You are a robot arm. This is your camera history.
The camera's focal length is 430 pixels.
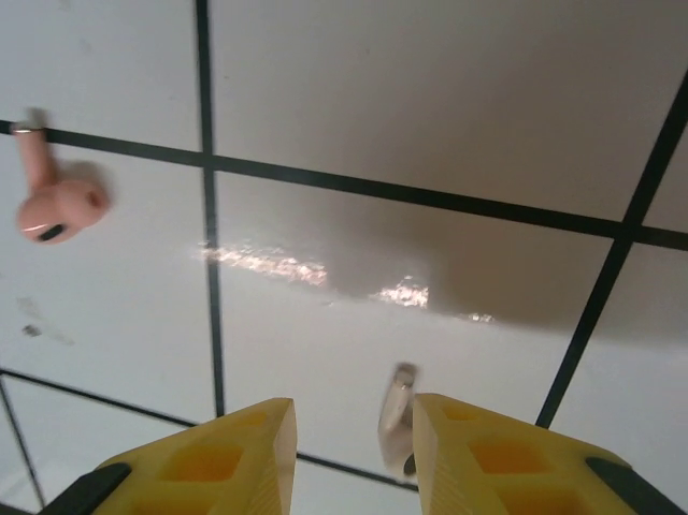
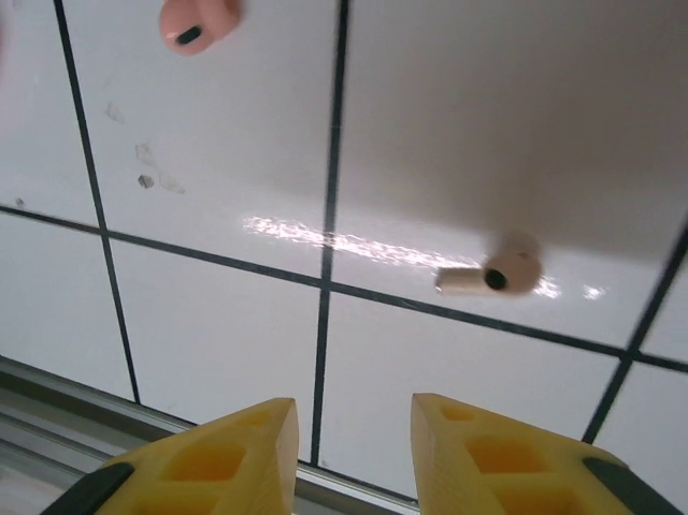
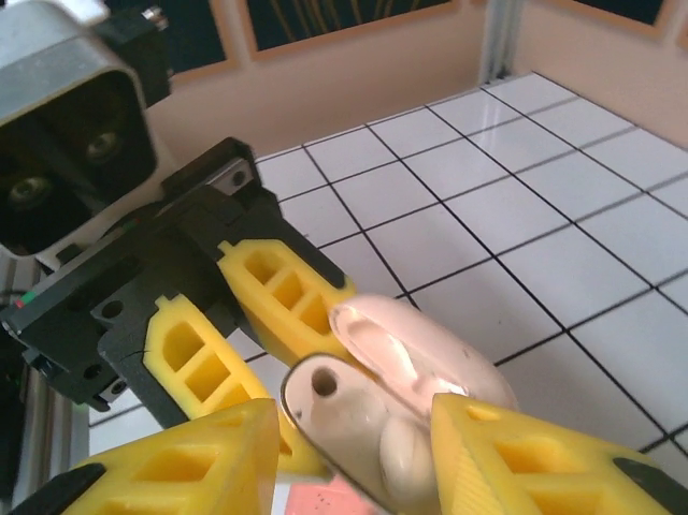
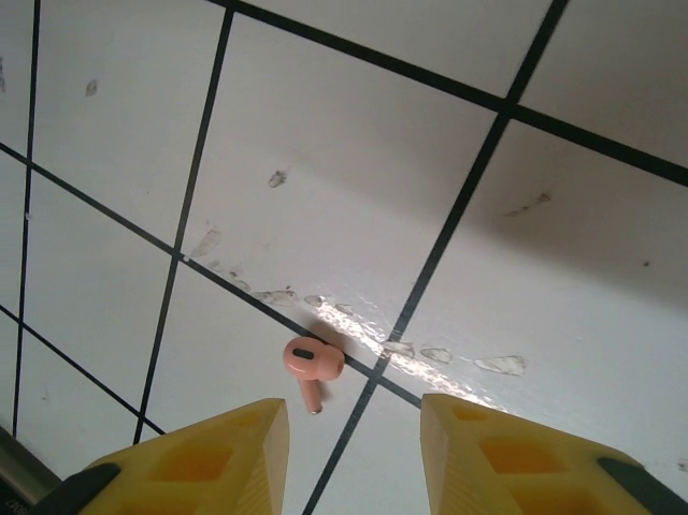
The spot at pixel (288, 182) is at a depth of 15.3 cm.
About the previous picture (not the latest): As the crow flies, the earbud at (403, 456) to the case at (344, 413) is 2.0 cm.
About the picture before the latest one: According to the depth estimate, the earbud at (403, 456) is 9.0 cm from the camera.
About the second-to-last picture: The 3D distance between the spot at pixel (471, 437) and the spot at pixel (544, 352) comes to 32.2 cm.
